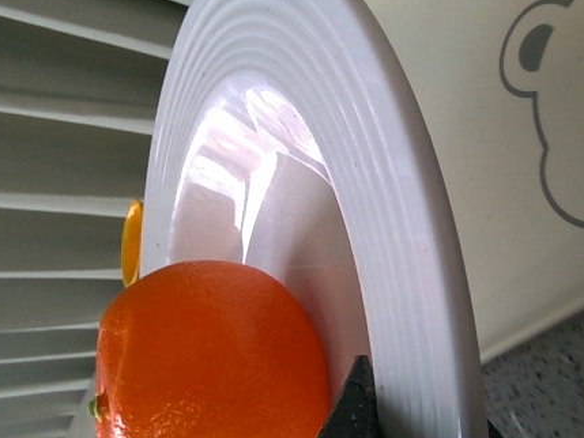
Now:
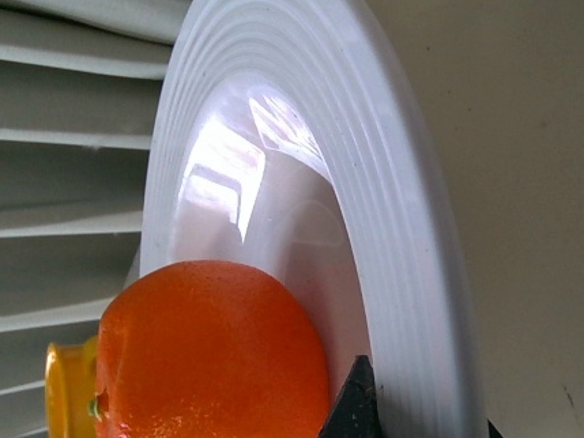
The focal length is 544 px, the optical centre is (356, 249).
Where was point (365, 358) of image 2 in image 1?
on the gripper
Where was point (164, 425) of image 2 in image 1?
moved
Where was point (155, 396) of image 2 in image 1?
moved
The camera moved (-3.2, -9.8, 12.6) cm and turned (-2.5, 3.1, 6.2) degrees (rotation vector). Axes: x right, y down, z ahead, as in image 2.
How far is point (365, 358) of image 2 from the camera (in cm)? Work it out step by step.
Match in image 1: it moves with the camera, so can't triangulate
Depth ≈ 9.7 cm
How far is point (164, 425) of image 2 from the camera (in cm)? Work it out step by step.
Match in image 1: it moved, so can't triangulate
Depth ≈ 12.5 cm
